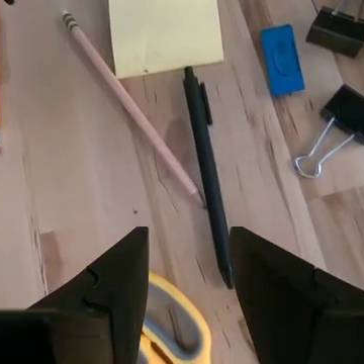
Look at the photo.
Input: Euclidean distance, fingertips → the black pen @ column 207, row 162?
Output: 10 centimetres in a straight line.
